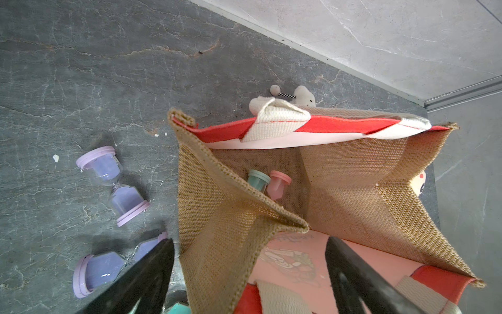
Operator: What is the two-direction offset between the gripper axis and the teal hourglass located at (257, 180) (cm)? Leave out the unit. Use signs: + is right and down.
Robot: [1.4, 10.8]
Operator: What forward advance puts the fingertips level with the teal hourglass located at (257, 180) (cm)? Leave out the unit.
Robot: 20.8
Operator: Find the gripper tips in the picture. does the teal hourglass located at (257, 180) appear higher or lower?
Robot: higher
